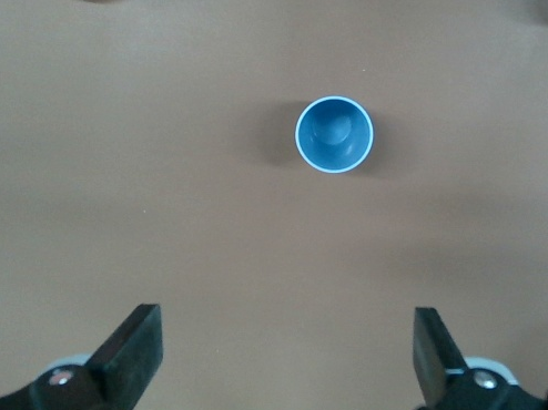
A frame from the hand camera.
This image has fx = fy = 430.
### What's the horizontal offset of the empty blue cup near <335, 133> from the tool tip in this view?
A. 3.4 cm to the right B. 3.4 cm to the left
A

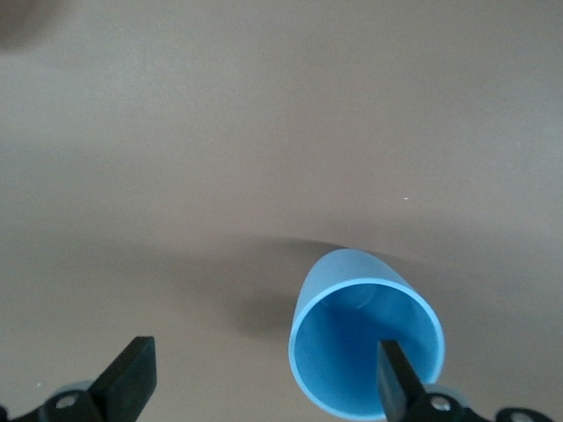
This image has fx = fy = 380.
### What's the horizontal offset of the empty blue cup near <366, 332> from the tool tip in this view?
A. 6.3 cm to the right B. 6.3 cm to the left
A

